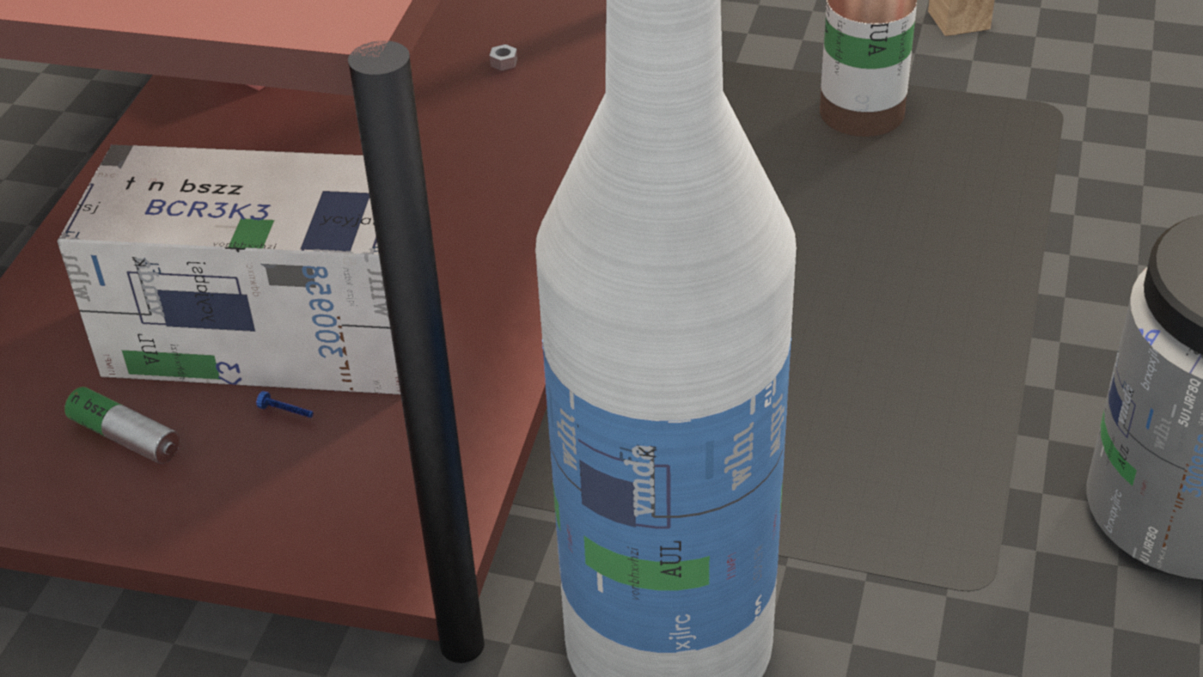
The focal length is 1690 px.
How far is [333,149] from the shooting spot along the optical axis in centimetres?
82.8

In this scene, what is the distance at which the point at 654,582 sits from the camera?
0.540 meters

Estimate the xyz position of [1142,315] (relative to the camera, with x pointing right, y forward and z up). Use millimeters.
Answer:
(187, 585, 8)

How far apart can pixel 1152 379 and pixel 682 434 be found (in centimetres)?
18.9

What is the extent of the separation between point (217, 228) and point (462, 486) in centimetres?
17.5

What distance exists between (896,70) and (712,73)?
0.400 metres

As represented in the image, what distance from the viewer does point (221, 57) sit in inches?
18.13

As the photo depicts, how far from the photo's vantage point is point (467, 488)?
65.8 cm

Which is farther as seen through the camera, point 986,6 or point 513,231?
point 986,6

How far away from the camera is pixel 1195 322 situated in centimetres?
55.8

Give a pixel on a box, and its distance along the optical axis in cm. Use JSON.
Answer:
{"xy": [231, 270], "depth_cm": 66.2}

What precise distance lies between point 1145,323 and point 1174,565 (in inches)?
3.96

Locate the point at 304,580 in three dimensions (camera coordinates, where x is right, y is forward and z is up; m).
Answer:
(-0.110, 0.627, -0.090)

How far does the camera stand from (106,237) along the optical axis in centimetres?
66.1

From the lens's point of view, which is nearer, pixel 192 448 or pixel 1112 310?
pixel 192 448

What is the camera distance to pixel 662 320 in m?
0.465

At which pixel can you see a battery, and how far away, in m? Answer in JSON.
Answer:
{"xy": [122, 424], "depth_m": 0.672}

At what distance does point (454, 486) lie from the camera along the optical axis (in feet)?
1.815

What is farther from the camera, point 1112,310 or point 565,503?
point 1112,310
